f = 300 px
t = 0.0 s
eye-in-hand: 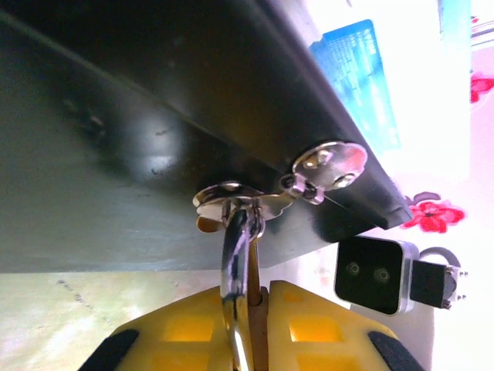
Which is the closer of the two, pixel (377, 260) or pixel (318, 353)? From the camera's viewpoint, the closer of pixel (377, 260) and pixel (318, 353) is pixel (318, 353).
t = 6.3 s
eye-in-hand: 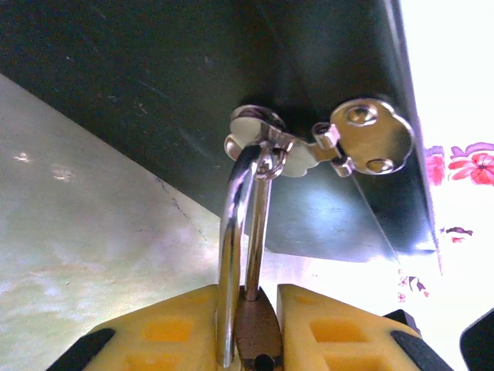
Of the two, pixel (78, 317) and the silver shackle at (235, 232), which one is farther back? Out of pixel (78, 317) and the silver shackle at (235, 232), the one further from the camera is pixel (78, 317).
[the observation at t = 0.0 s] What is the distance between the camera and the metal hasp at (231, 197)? The metal hasp at (231, 197) lies at roughly 73 mm from the camera.
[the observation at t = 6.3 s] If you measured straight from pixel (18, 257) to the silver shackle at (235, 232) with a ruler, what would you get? Straight-line distance, pixel (18, 257) to the silver shackle at (235, 232): 58 mm.
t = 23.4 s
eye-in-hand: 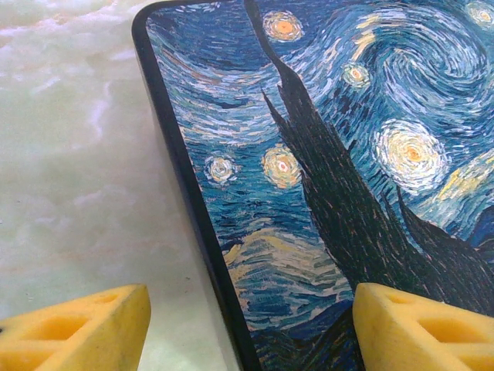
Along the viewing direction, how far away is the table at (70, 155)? In camera coordinates, the table at (70, 155) has a depth of 174 mm.
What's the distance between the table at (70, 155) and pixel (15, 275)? Measured in 3D, the distance from the table at (70, 155) to pixel (15, 275) is 68 mm.
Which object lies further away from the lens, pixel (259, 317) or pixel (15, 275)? Ranking pixel (259, 317) and pixel (15, 275) by depth, the farther comes out as pixel (15, 275).
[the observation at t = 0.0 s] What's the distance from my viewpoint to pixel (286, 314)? Pixel (286, 314) has a depth from the camera of 70 mm.
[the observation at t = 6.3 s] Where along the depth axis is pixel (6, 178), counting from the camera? From the lens, pixel (6, 178) is about 74 mm away.
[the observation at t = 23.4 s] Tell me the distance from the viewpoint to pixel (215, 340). Pixel (215, 340) has a depth from the camera of 158 mm.
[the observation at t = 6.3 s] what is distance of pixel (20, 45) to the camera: In camera coordinates, pixel (20, 45) has a depth of 62 mm.
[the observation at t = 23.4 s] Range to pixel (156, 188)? Relative to the camera, pixel (156, 188) sits at a depth of 178 mm.
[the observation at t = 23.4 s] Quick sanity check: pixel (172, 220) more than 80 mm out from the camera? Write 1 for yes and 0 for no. 1
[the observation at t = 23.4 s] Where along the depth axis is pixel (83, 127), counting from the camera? The camera sees pixel (83, 127) at a depth of 181 mm.
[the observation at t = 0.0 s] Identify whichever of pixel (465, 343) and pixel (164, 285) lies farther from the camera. Checking pixel (465, 343) against pixel (164, 285), the farther from the camera turns out to be pixel (465, 343).
